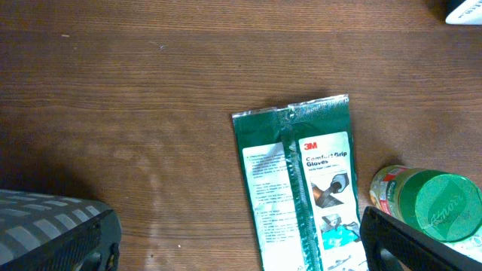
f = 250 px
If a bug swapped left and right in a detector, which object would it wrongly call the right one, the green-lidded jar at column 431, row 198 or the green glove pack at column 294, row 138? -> The green glove pack
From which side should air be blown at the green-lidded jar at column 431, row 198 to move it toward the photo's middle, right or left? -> Right
